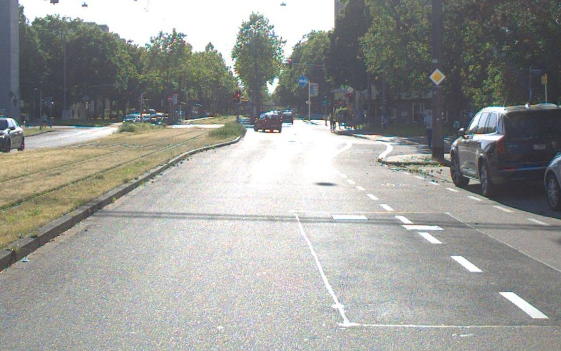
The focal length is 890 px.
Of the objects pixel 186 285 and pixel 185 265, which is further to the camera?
pixel 185 265

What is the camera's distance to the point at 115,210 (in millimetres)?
13964

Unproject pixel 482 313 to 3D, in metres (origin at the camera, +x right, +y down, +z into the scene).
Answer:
(1.55, 1.01, 6.90)

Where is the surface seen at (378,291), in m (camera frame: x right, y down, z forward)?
(0.86, 0.96, 7.83)

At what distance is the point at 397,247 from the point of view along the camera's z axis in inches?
401

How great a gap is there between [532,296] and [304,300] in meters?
1.96

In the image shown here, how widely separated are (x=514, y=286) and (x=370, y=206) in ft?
23.5

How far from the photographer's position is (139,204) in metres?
15.0

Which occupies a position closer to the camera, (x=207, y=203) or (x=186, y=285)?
(x=186, y=285)

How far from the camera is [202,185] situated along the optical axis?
1887 centimetres

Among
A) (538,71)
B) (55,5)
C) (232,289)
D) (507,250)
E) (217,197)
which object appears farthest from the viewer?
(538,71)

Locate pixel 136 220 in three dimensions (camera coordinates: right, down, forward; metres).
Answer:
(-2.07, 0.61, 12.78)

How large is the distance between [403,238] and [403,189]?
775 cm

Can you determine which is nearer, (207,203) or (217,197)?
(207,203)

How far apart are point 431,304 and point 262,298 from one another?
138cm

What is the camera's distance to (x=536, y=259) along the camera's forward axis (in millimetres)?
9528

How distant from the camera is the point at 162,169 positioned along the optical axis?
22913 millimetres

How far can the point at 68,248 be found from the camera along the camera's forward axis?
10.0 metres

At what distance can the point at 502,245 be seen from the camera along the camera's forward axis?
34.6ft

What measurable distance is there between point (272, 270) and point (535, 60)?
4854 centimetres

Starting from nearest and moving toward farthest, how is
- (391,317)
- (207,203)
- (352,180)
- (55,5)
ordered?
(391,317)
(207,203)
(352,180)
(55,5)

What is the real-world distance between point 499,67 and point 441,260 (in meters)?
54.7

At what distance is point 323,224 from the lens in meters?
12.4
